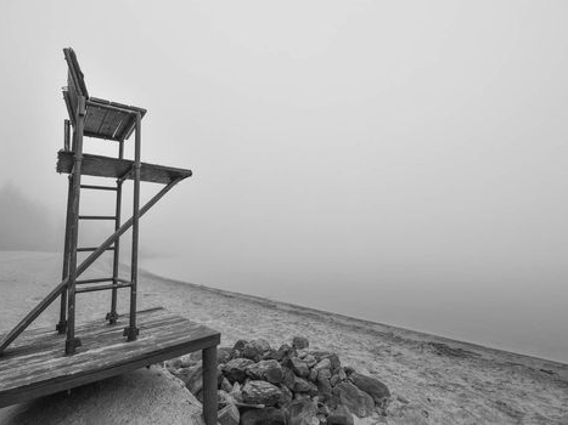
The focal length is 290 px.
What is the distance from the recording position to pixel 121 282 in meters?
4.46

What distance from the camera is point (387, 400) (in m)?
6.04

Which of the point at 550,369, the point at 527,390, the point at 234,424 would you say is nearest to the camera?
the point at 234,424

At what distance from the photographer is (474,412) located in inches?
244

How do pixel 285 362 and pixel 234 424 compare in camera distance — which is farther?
pixel 285 362

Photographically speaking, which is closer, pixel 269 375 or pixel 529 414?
pixel 269 375

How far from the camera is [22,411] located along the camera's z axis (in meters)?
3.43

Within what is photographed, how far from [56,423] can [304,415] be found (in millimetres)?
3250

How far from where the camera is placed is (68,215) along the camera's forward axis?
387 centimetres

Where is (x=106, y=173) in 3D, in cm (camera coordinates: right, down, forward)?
(-254, -56, 432)

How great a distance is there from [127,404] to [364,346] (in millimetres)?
8810

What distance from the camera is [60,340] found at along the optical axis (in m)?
3.83

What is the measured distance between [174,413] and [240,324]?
8.79 m

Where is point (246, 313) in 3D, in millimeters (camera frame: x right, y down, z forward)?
(-1800, 4949, 14296)

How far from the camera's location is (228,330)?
11.0 m

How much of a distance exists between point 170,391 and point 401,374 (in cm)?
658

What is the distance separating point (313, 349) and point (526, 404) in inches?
218

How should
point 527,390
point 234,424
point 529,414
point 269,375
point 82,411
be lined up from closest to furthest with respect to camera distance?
point 82,411 < point 234,424 < point 269,375 < point 529,414 < point 527,390

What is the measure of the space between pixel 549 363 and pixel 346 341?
7.52 meters

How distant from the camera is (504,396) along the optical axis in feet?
23.5

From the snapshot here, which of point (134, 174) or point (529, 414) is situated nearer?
point (134, 174)

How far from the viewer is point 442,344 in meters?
11.8

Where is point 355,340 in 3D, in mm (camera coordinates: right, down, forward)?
(2770, 4943, 11165)
